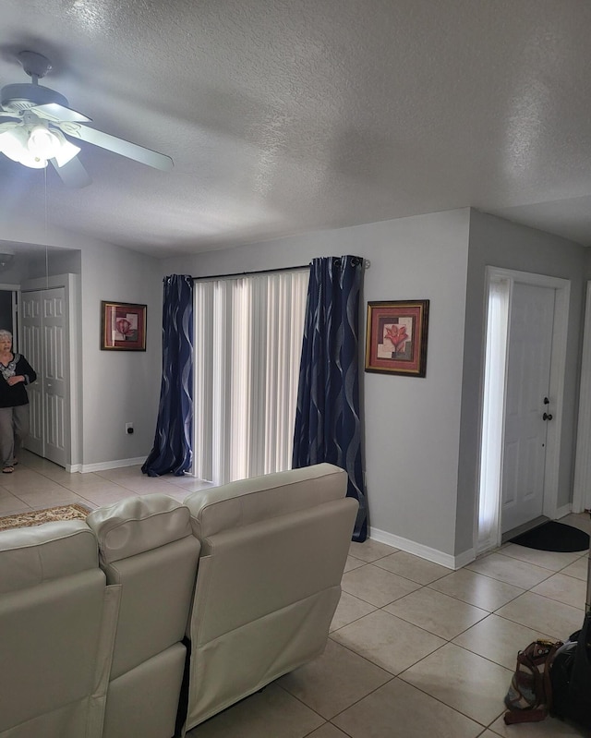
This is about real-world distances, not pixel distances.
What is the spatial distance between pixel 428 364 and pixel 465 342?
303 mm

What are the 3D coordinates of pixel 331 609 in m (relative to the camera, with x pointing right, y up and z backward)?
(0.16, -1.05, -2.37)

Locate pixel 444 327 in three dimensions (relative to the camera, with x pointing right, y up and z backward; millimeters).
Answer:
(1019, 284, -3682)

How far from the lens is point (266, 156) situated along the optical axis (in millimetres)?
2977

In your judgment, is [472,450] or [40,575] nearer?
[40,575]

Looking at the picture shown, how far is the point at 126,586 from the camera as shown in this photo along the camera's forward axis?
164 cm

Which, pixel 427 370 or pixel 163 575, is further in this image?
pixel 427 370

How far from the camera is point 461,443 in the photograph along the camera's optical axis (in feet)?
12.0

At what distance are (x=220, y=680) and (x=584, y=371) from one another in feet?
13.6

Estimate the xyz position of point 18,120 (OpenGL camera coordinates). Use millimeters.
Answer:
(-1105, 992, -2152)

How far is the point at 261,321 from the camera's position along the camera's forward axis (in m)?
5.00

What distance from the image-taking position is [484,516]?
13.2ft

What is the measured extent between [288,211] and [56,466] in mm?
4031

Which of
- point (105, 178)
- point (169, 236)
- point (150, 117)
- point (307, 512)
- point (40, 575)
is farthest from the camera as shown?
point (169, 236)

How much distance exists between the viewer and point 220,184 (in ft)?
11.6

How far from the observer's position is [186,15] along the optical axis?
1764mm

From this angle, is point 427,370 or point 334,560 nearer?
point 334,560

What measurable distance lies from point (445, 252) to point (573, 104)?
1556 mm

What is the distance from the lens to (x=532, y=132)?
2398 millimetres

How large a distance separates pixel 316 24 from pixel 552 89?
94cm

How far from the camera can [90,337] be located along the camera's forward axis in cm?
580

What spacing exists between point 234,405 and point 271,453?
689 millimetres

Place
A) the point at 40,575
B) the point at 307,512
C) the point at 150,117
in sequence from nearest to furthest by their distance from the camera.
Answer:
the point at 40,575 < the point at 307,512 < the point at 150,117
